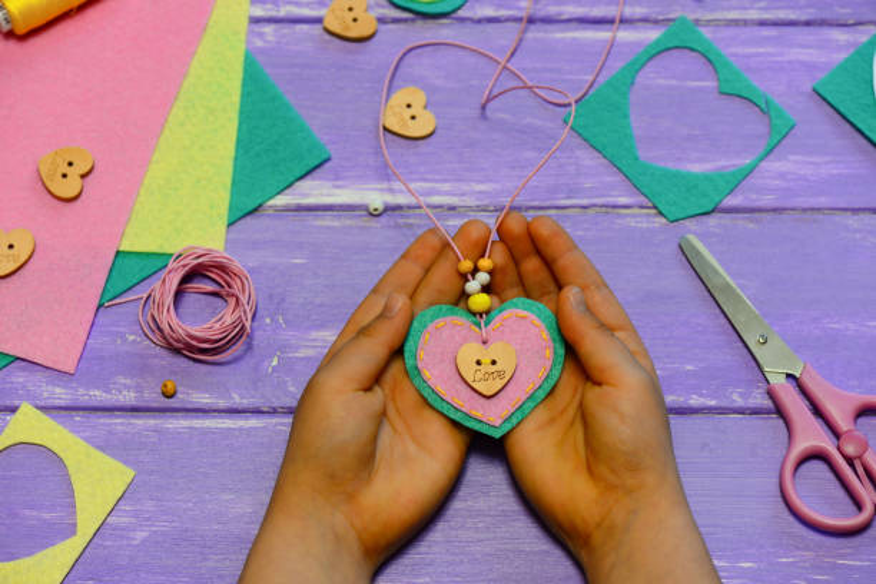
distance from the pink cord located at <216, 328> to the surface at <259, 483> in cm? Return JSON.
Answer:
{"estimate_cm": 5.7}
Say whether the green felt heart located at <501, 328> is located less than 52 cm from the camera that shot this. Return JSON.
Answer:
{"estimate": true}
Estimate, in the real 3D scene, the distance from the felt scrap located at <621, 139> to the green felt heart located at <501, 328>. Give it in cm. Return JSON.
Answer:
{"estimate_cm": 9.9}
